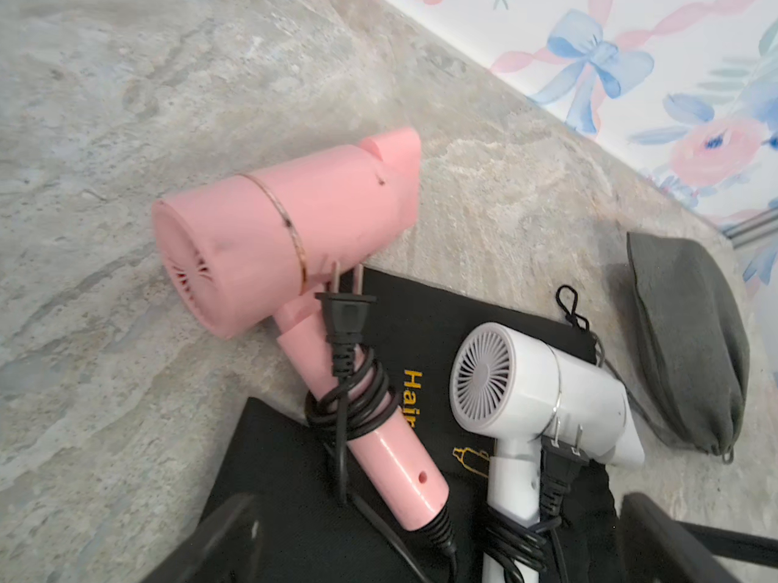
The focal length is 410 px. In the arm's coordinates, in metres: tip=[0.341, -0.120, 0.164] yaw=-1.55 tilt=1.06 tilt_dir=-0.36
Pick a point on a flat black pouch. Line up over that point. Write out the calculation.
Flat black pouch: pixel (282, 540)
Where the gripper would land: (278, 508)
Gap right in the picture ≈ 0.004 m
Gap up in the picture ≈ -0.013 m
Picture right, in the arm's axes = (cos(yaw), sin(yaw)) = (cos(-1.55), sin(-1.55)) = (0.021, -1.000)
Picture up, in the arm's axes = (-sin(yaw), cos(yaw)) = (1.000, 0.021)
Move = gap right × picture right + gap up × picture up = 0.004 × (0.021, -1.000) + (-0.013) × (1.000, 0.021) = (-0.013, -0.004) m
Target = tip + move = (0.341, -0.120) + (-0.013, -0.004) = (0.328, -0.124) m
Distance to move = √((-0.013)² + (-0.004)²) = 0.014 m
Already lined up (within 0.02 m)? 0.014 < 0.02, so yes
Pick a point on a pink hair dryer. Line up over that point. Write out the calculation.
Pink hair dryer: pixel (282, 230)
Where the gripper would land: (278, 508)
Gap right in the picture ≈ -0.033 m
Gap up in the picture ≈ 0.107 m
Picture right, in the arm's axes = (cos(yaw), sin(yaw)) = (cos(-1.55), sin(-1.55)) = (0.021, -1.000)
Picture up, in the arm's axes = (-sin(yaw), cos(yaw)) = (1.000, 0.021)
Move = gap right × picture right + gap up × picture up = -0.033 × (0.021, -1.000) + 0.107 × (1.000, 0.021) = (0.106, 0.035) m
Target = tip + move = (0.341, -0.120) + (0.106, 0.035) = (0.447, -0.085) m
Distance to move = √(0.106² + 0.035²) = 0.112 m
Already lined up (within 0.02 m)? 0.112 ≥ 0.02, so no
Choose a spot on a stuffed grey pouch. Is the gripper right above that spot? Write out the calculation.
Stuffed grey pouch: pixel (688, 336)
Where the gripper would land: (278, 508)
Gap right in the picture ≈ 0.369 m
Gap up in the picture ≈ 0.142 m
Picture right, in the arm's axes = (cos(yaw), sin(yaw)) = (cos(-1.55), sin(-1.55)) = (0.021, -1.000)
Picture up, in the arm's axes = (-sin(yaw), cos(yaw)) = (1.000, 0.021)
Move = gap right × picture right + gap up × picture up = 0.369 × (0.021, -1.000) + 0.142 × (1.000, 0.021) = (0.150, -0.366) m
Target = tip + move = (0.341, -0.120) + (0.150, -0.366) = (0.491, -0.486) m
Distance to move = √(0.150² + (-0.366)²) = 0.396 m
Lined up (within 0.02 m)? 0.396 ≥ 0.02, so no
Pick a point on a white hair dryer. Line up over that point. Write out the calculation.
White hair dryer: pixel (541, 393)
Where the gripper would land: (278, 508)
Gap right in the picture ≈ 0.130 m
Gap up in the picture ≈ 0.057 m
Picture right, in the arm's axes = (cos(yaw), sin(yaw)) = (cos(-1.55), sin(-1.55)) = (0.021, -1.000)
Picture up, in the arm's axes = (-sin(yaw), cos(yaw)) = (1.000, 0.021)
Move = gap right × picture right + gap up × picture up = 0.130 × (0.021, -1.000) + 0.057 × (1.000, 0.021) = (0.060, -0.129) m
Target = tip + move = (0.341, -0.120) + (0.060, -0.129) = (0.401, -0.249) m
Distance to move = √(0.060² + (-0.129)²) = 0.142 m
Already lined up (within 0.02 m)? 0.142 ≥ 0.02, so no
